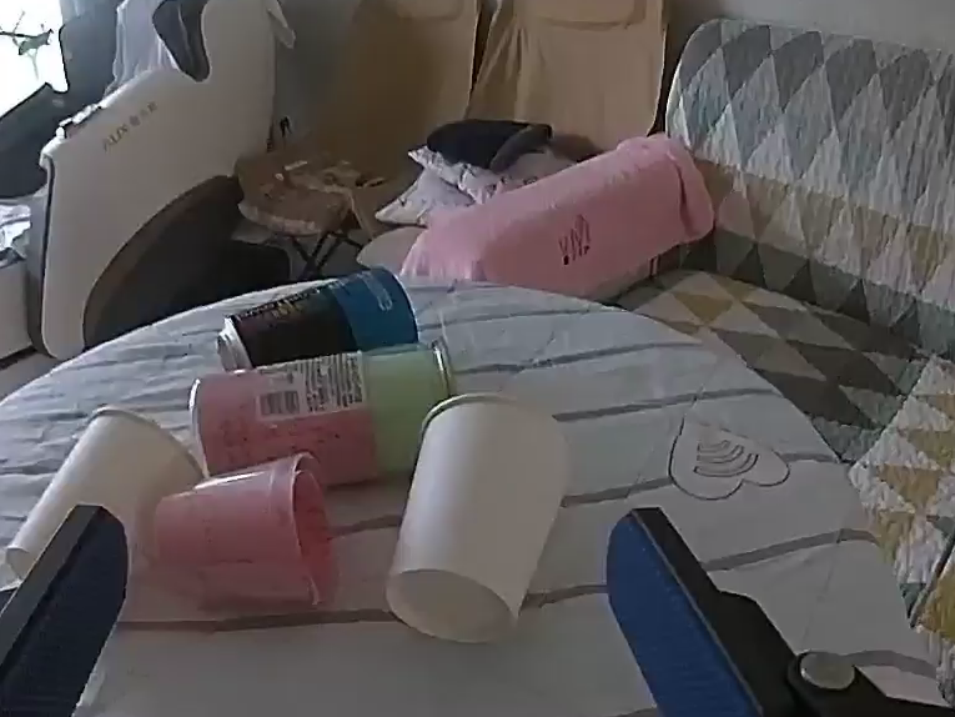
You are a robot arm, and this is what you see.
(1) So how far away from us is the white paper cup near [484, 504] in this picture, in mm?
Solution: 279 mm
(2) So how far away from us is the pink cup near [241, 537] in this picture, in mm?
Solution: 290 mm
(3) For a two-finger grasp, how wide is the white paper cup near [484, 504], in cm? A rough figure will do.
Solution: 6 cm
